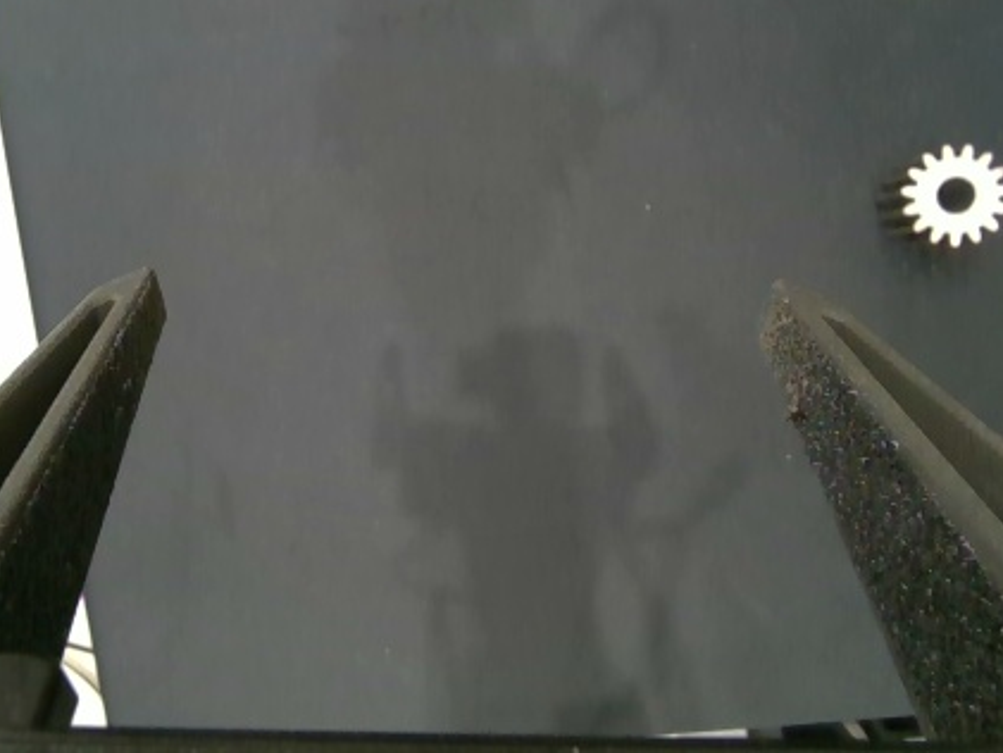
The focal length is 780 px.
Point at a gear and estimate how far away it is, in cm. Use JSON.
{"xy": [956, 194], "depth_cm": 32.7}
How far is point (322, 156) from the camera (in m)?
0.38
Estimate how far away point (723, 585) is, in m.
0.36
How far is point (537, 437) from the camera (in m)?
0.37
